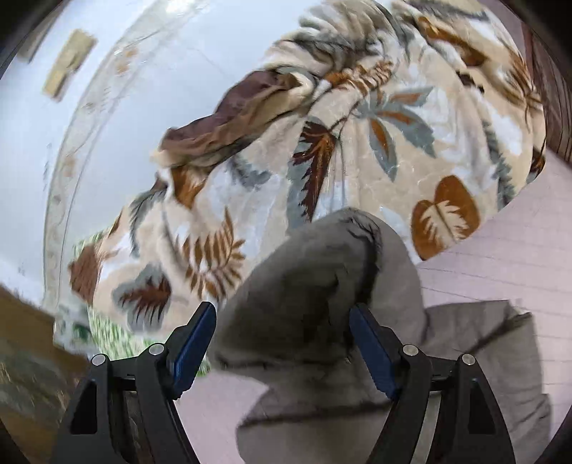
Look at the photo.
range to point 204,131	0.275 meters
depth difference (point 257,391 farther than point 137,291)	0.084 meters
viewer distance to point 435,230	0.238 meters
